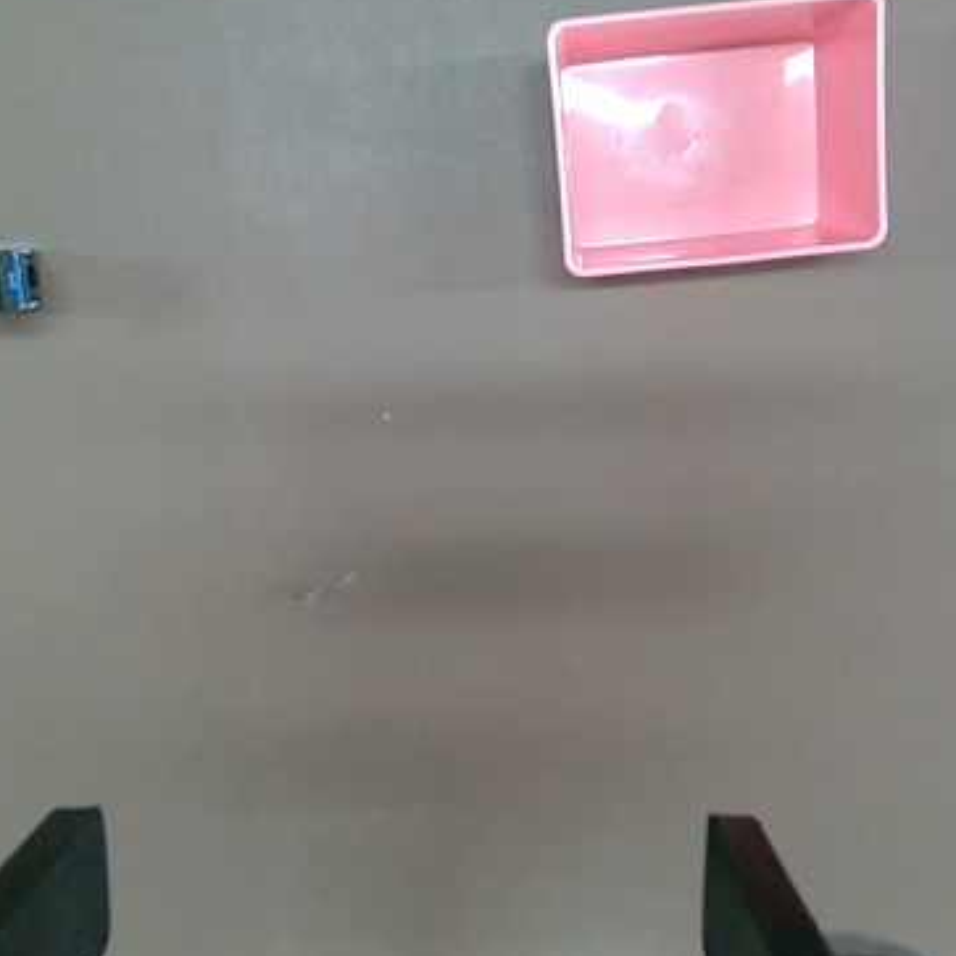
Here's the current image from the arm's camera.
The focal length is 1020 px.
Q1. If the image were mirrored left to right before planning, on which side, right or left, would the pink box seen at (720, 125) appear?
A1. left

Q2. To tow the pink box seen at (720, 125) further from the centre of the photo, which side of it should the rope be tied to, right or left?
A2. right

